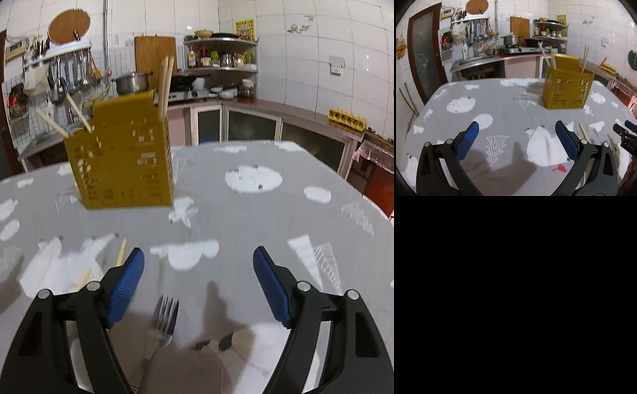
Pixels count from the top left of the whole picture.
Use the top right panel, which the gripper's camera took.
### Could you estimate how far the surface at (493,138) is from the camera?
19.8 cm.

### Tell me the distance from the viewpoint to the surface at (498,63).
110.0 cm.

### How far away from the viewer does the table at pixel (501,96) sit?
33.8 cm.

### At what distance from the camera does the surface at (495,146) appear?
18.0 cm.

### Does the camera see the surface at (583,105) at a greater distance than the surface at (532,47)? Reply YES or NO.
NO.

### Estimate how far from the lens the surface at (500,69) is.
116.4 cm.

